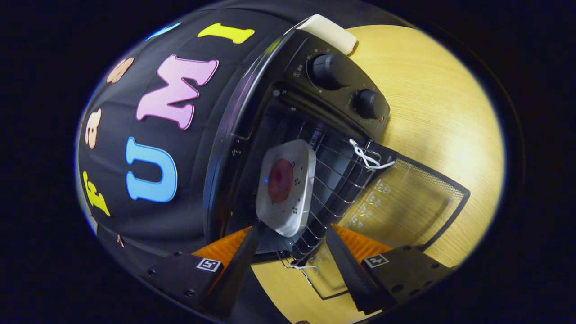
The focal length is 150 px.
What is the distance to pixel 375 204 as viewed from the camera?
0.599ft

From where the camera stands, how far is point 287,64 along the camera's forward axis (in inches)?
3.08

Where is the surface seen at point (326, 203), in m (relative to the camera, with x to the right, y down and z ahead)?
(0.051, 0.058, 0.204)

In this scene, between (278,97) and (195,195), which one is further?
(195,195)

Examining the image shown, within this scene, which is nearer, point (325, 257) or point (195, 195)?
point (325, 257)

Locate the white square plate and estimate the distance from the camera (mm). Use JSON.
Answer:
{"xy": [285, 191], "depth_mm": 213}

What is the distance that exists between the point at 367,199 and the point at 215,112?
2.006 feet

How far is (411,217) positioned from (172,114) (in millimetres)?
777

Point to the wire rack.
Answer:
[333, 180]

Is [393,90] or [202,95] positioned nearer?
[393,90]

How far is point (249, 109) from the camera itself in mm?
86

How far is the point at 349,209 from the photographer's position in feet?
0.70

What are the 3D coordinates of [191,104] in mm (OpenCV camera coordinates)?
(-406, -296, 444)

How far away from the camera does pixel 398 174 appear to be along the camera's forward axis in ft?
0.54

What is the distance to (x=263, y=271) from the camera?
0.38 meters

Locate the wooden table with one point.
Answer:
[432, 103]

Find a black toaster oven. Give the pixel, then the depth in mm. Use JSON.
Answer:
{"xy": [315, 81], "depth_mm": 94}

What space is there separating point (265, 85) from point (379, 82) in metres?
0.25

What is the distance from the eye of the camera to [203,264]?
0.190 ft

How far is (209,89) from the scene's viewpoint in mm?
452

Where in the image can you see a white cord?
[367, 160]
